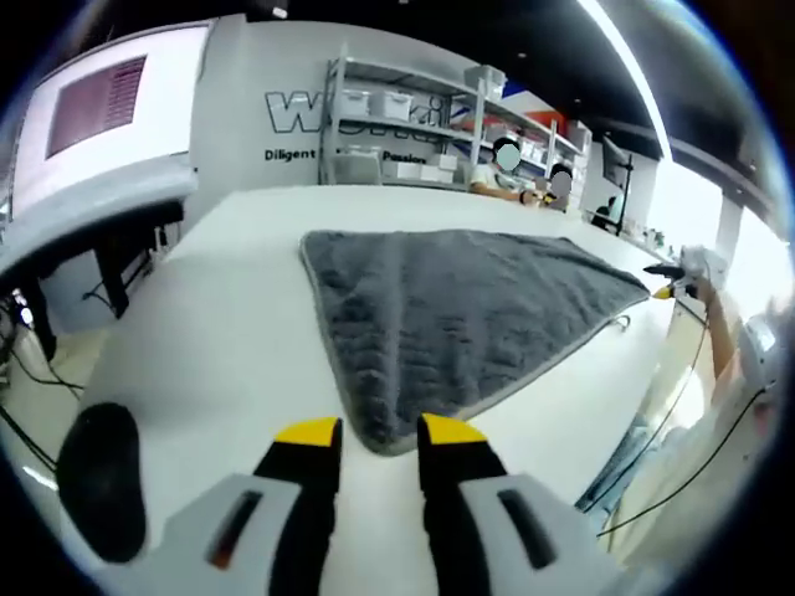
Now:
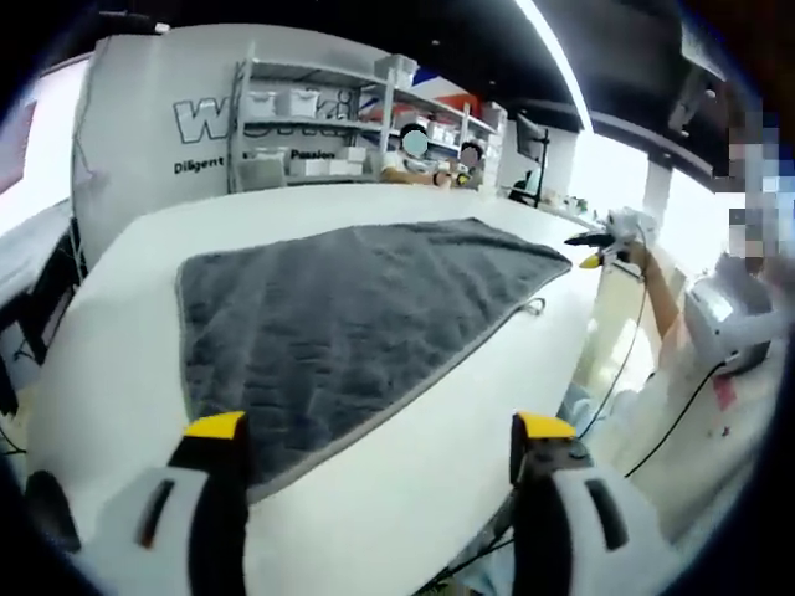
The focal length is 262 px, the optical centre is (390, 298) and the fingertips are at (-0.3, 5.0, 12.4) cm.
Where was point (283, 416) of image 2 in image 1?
[435, 373]
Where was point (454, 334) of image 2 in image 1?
[564, 330]
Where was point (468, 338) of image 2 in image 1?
[574, 336]
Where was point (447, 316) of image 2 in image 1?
[557, 315]
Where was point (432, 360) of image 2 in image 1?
[550, 348]
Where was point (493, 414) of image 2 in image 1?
[594, 400]
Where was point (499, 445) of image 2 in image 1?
[597, 430]
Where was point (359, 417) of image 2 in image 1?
[500, 383]
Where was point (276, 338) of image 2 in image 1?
[420, 310]
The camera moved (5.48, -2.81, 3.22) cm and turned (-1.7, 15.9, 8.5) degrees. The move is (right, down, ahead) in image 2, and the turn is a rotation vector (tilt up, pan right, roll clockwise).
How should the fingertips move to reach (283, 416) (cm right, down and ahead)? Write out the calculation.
Match in image 1: (435, 373)
Lens distortion: too large to triangulate
Depth by eye ≈ 13.8 cm
Right of the camera ≈ -6.5 cm
Down from the camera ≈ 7.2 cm
Offset = (right, down, depth) - fingertips = (-6.5, 7.2, 13.8) - (-0.3, 5.0, 12.4) = (-6.2, 2.2, 1.4) cm
Between the fingers? no
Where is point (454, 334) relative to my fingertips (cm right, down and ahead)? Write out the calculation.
Match in image 1: (564, 330)
Lens distortion: large, but it mostly cancels out here
Corrected for the turn = (564, 330) rotated by (1.7, -15.9, -8.5) degrees = (475, 301)
Shift in y = 301 - 334 = -33 px
Pixels from centre = 301 - 298 = 3 px
Depth = (focal length × move down - pixels from centre × move ahead) / shift = (262 × (-2.81) - 3 × 3.22) / (-33) = (-736.22 - 9.66) / (-33) = -745.88 / (-33) = 22.6 cm
Right of the camera = (x - centre x) × depth / focal length = (454 - 390) × 22.6 / 262 = 5.5 cm
Down from the camera = (y - centre y) × depth / focal length = (334 - 298) × 22.6 / 262 = 3.1 cm
Offset = (right, down, depth) - fingertips = (5.5, 3.1, 22.6) - (-0.3, 5.0, 12.4) = (5.8, -1.9, 10.2) cm
Between the fingers? no
